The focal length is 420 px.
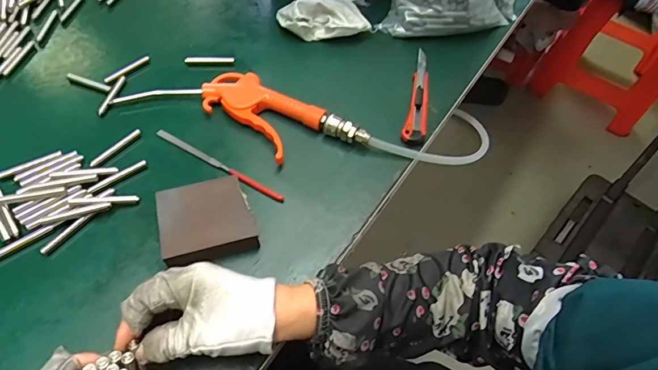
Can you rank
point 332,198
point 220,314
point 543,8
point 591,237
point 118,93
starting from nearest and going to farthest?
1. point 220,314
2. point 332,198
3. point 118,93
4. point 591,237
5. point 543,8

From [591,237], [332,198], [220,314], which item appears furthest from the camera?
[591,237]

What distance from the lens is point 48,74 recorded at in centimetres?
49.5

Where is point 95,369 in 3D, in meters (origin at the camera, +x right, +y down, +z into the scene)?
(-0.152, 0.120, 0.273)

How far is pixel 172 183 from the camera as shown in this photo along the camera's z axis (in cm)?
41.7

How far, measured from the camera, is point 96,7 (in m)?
0.569

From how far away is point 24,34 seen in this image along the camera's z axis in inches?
20.65

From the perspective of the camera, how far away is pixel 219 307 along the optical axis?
0.281m

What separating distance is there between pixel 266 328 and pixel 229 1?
48.7 centimetres

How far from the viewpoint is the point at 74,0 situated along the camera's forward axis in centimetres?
57.1

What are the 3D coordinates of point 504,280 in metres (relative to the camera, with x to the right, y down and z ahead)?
(0.131, 0.071, 0.313)

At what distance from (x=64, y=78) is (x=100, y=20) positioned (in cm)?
11.5

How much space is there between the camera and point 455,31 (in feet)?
1.843

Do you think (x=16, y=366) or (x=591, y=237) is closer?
(x=16, y=366)

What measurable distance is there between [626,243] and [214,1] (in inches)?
50.48

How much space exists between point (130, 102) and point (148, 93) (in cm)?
2.2

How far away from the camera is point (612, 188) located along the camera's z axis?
1.357 meters

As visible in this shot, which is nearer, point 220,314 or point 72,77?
point 220,314

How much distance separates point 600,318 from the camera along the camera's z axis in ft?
0.798

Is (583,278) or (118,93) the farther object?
(118,93)

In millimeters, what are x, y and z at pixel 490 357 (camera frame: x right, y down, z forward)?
(127, 136, 330)

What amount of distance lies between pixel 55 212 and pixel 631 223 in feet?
4.578

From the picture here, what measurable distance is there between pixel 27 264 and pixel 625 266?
1456mm
